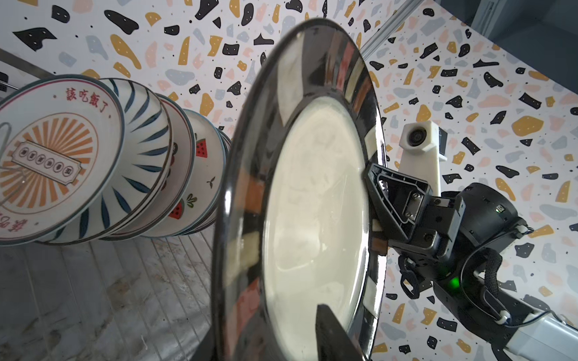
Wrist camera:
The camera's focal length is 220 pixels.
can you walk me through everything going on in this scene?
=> a black robot gripper on the right is up against a plate with a dark rim and a pale center, tipped up on its edge in the middle of the view. to the left there's a row of patterned plates, and the one in front has an orange sunburst and red chinese characters. the background has a terrazzo-style pattern with orange, black, gray and pink chips.
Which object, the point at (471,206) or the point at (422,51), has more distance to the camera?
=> the point at (422,51)
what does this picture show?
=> it shows a robot gripper at a dark-rimmed plate, with a row of decorated plates off to the left and a speckled terrazzo-style pattern behind.
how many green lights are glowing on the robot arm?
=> there's one green light glowing on it.
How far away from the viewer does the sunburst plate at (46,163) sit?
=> 22.4cm
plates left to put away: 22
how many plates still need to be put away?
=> there are 22 plates left to put away.
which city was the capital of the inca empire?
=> cusco was the capital of the inca empire.
